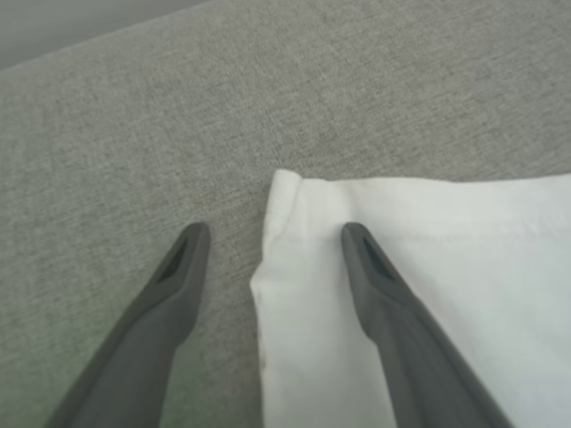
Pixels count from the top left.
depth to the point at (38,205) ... 11.1 cm
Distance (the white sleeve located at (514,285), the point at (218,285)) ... 8.2 cm
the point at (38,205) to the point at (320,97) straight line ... 9.8 cm
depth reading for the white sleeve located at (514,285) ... 9.6 cm
